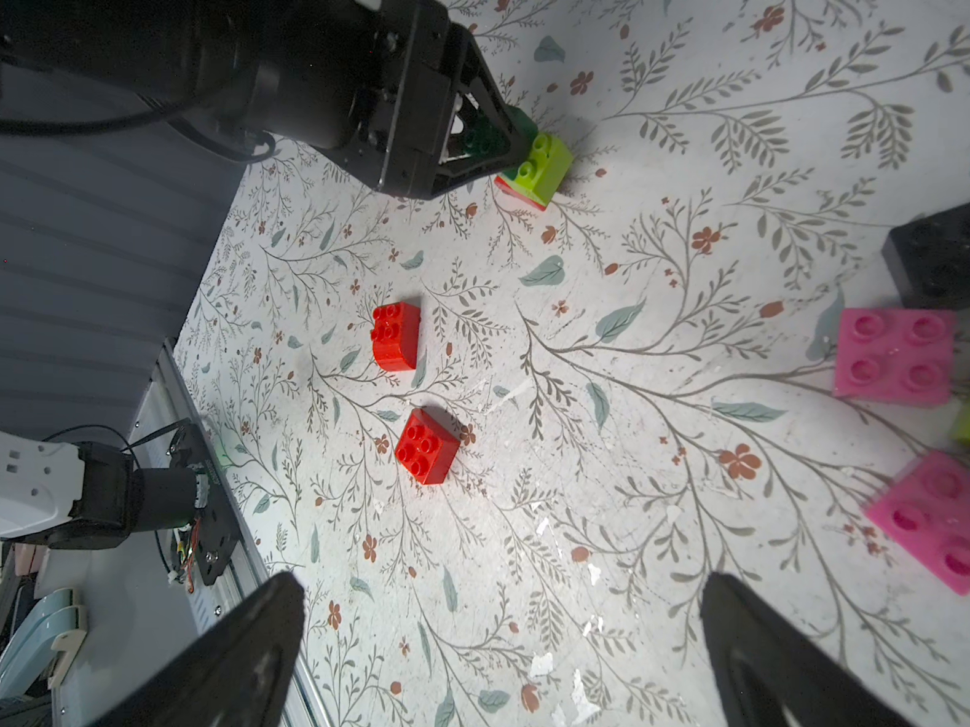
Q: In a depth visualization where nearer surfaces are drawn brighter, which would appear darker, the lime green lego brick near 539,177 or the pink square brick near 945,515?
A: The lime green lego brick.
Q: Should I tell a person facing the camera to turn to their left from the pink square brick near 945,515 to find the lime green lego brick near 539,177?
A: No.
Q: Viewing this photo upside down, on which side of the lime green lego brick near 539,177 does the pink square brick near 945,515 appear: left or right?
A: Left.
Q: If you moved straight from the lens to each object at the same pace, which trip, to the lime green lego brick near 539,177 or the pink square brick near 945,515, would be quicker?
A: The pink square brick.
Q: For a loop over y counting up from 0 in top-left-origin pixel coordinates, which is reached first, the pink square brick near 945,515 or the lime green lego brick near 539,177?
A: The lime green lego brick.
